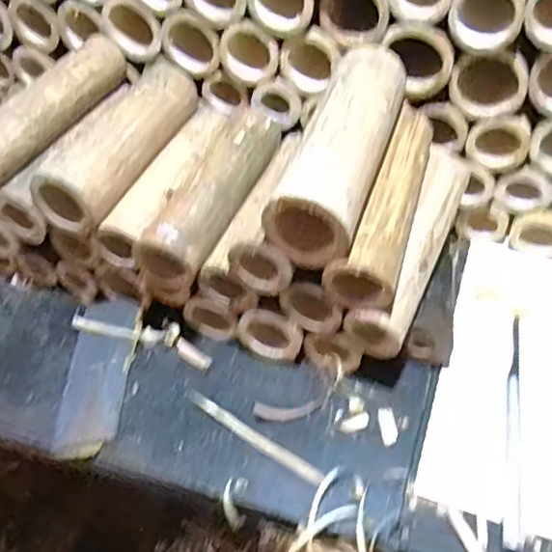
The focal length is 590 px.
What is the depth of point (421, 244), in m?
0.443
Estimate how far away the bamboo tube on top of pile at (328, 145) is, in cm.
42.1
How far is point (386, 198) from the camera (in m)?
0.420
